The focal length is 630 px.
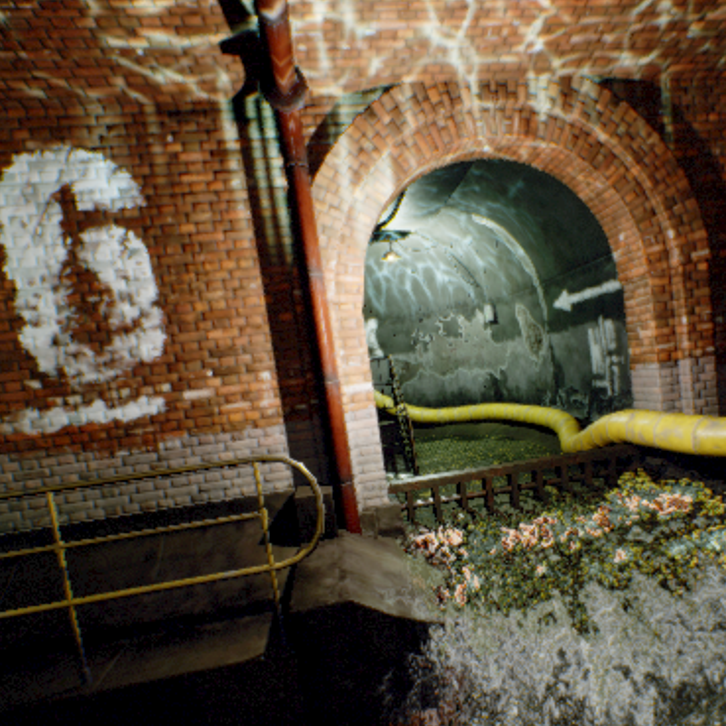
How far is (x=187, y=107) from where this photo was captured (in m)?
6.51

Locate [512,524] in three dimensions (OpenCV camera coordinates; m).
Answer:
(1.76, 1.89, 7.02)

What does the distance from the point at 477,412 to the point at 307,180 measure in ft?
31.2

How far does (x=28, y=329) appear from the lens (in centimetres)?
639

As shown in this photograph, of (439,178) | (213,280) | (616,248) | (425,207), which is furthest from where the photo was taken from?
(425,207)

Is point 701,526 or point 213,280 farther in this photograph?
point 213,280

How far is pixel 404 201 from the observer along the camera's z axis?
434 inches

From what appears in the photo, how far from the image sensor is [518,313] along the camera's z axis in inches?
523

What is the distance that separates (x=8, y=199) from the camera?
641cm

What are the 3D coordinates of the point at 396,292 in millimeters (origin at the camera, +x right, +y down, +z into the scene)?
(919, -1682, 15859)

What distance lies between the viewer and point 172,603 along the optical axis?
17.1ft

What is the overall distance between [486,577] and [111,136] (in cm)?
524

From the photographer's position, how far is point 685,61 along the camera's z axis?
6.46 meters

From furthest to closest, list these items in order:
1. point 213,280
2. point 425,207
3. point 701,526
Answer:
point 425,207 > point 213,280 > point 701,526

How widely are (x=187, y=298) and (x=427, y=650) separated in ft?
13.2

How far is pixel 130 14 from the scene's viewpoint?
5.47 meters

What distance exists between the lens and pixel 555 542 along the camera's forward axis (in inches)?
241

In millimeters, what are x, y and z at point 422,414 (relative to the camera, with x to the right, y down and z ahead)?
(1541, 1320, 15685)

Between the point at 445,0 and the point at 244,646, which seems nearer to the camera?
the point at 244,646

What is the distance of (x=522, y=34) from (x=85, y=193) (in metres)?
4.24

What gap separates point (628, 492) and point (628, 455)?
445 millimetres

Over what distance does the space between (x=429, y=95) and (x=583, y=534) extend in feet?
15.4

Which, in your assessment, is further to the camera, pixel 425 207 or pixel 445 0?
pixel 425 207
